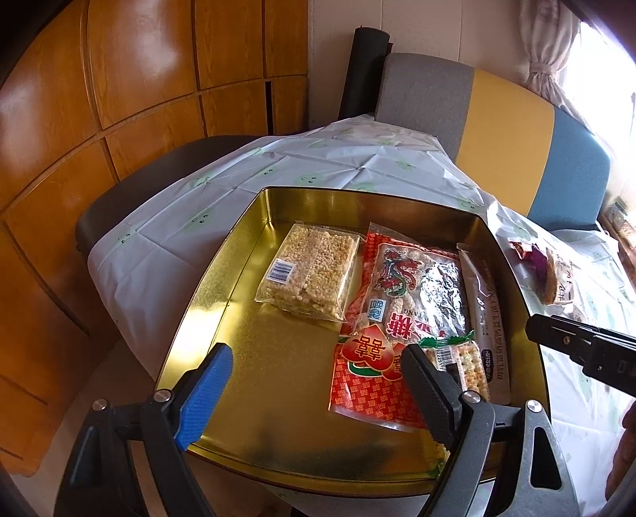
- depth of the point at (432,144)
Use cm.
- around 64.0 centimeters
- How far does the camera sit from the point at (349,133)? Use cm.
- around 61.3 centimeters
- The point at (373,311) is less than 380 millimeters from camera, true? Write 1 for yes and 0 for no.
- 1
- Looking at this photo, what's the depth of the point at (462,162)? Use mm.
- around 755 millimeters
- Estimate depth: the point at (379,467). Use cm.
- around 12.8 centimeters
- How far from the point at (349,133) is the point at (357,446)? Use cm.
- around 71.6 centimeters
